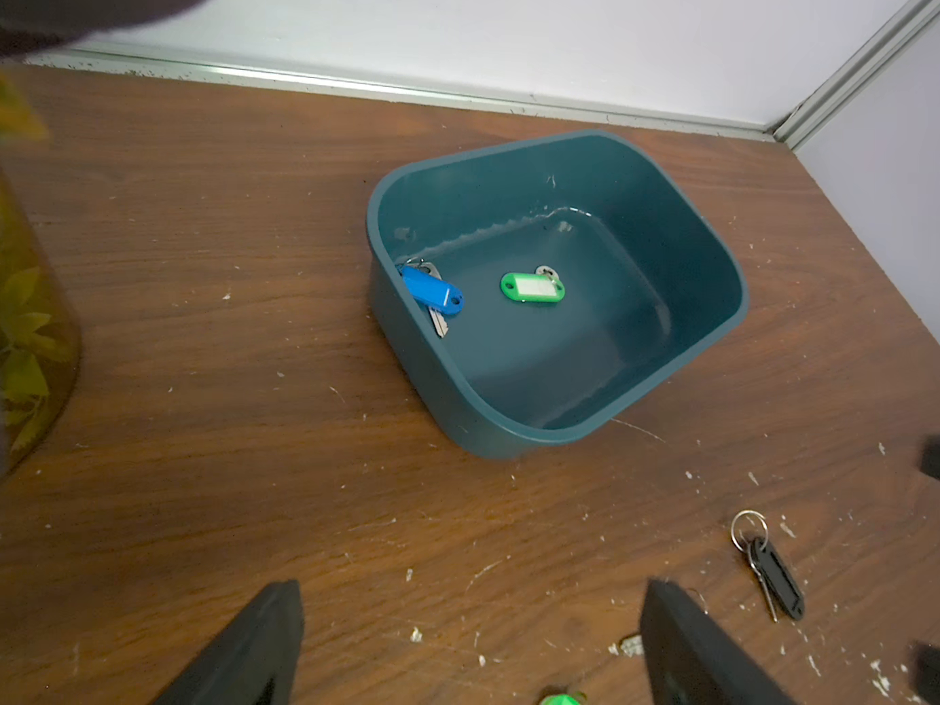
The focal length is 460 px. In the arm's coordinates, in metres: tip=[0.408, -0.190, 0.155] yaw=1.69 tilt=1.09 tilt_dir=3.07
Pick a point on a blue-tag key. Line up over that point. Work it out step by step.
Blue-tag key: at (432, 292)
Going straight down, the gripper lands at: (356, 626)
Gap right in the image ≈ 0.025 m
Gap up in the image ≈ 0.170 m
Image right, in the arm's axes = (cos(yaw), sin(yaw)) = (cos(1.69), sin(1.69)) = (-0.119, 0.993)
Image up, in the arm's axes = (-sin(yaw), cos(yaw)) = (-0.993, -0.119)
Move = gap right × image right + gap up × image up = 0.025 × (-0.119, 0.993) + 0.170 × (-0.993, -0.119) = (-0.172, 0.005) m
Target = tip + move = (0.408, -0.190) + (-0.172, 0.005) = (0.236, -0.185) m
Length of the move = √((-0.172)² + 0.005²) = 0.172 m
Lined up before moving (within 0.02 m)? 0.172 ≥ 0.02, so no
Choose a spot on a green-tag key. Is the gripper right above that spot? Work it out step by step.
Green-tag key: at (531, 285)
Going straight down, the gripper lands at: (356, 626)
Gap right in the image ≈ 0.098 m
Gap up in the image ≈ 0.195 m
Image right, in the arm's axes = (cos(yaw), sin(yaw)) = (cos(1.69), sin(1.69)) = (-0.119, 0.993)
Image up, in the arm's axes = (-sin(yaw), cos(yaw)) = (-0.993, -0.119)
Move = gap right × image right + gap up × image up = 0.098 × (-0.119, 0.993) + 0.195 × (-0.993, -0.119) = (-0.205, 0.074) m
Target = tip + move = (0.408, -0.190) + (-0.205, 0.074) = (0.203, -0.116) m
Length of the move = √((-0.205)² + 0.074²) = 0.218 m
Lined up (within 0.02 m)? 0.218 ≥ 0.02, so no
